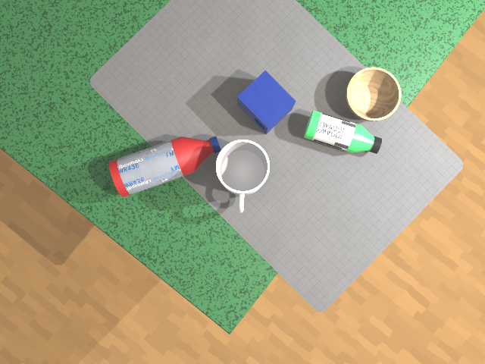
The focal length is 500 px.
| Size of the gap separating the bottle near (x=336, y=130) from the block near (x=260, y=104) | 3.6 centimetres |
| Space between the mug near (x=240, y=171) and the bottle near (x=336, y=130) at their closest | 8.4 centimetres |
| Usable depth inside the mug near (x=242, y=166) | 9.7 centimetres |
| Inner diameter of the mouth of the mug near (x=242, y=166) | 8.3 centimetres |
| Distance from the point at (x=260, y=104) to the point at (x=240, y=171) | 13.5 centimetres |
